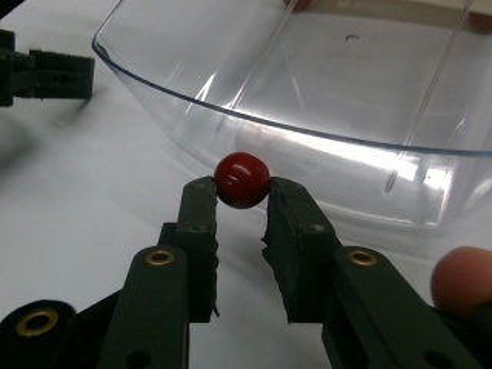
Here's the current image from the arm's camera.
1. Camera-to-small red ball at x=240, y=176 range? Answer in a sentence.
It's 9.4 centimeters away.
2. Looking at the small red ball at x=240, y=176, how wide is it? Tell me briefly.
1.5 centimeters
